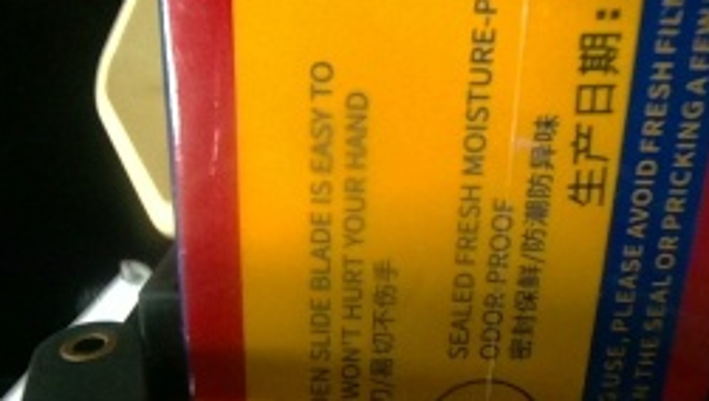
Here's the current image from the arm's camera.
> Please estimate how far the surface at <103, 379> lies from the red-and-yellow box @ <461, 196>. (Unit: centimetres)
Approximately 4.4 centimetres.
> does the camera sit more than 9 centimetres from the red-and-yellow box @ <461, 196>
no
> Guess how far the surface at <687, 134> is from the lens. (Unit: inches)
I'd say 2.5 inches.
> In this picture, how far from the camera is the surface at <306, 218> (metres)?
That's 0.065 metres.
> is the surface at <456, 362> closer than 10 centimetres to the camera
yes
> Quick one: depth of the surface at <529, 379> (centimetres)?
It's about 7.0 centimetres away.
